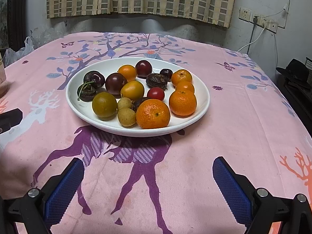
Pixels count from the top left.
From this photo, how wide is the greenish citrus at x=104, y=104? Answer in a sentence.
My estimate is 37 mm.
Report the depth value at the greenish citrus at x=104, y=104. Tell me briefly.
About 224 mm from the camera.
Where along the depth axis is the cherry tomato at x=156, y=93, counting from the camera? Tell me briefly.
About 268 mm.
